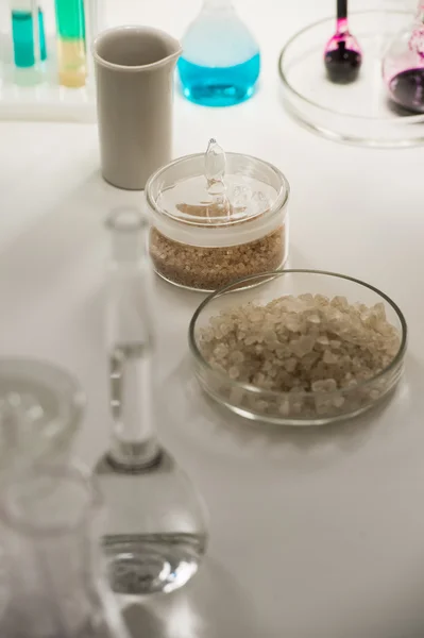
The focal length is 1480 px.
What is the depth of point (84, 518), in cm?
56.8
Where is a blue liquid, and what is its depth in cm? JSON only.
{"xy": [219, 82], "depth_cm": 90.6}
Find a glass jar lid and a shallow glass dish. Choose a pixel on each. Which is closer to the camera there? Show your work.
Glass jar lid: pixel (217, 198), depth: about 77.4 cm
Shallow glass dish: pixel (292, 400), depth: about 67.1 cm
Compare the depths: 67.1 < 77.4
Answer: shallow glass dish
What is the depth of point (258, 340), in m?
0.687
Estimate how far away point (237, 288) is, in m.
0.743
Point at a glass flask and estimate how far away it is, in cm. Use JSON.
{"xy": [134, 451], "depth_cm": 61.3}
